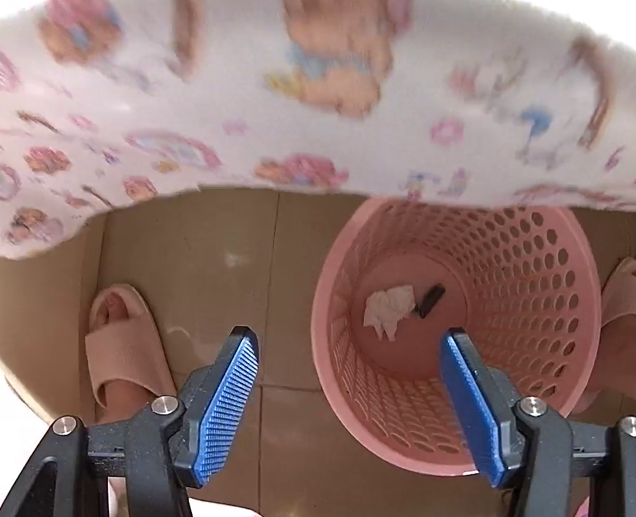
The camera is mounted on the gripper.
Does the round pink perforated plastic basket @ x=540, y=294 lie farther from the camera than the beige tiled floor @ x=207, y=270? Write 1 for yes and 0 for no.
0
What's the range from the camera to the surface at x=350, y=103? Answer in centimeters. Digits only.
7.9
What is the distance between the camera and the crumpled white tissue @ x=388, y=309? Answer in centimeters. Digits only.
44.4
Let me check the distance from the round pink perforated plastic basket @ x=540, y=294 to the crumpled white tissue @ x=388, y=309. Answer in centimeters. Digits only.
18.7
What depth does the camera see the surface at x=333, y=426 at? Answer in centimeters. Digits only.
44.7
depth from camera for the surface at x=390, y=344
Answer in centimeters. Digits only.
44.7
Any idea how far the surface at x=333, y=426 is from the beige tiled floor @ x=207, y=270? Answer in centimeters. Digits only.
26.2
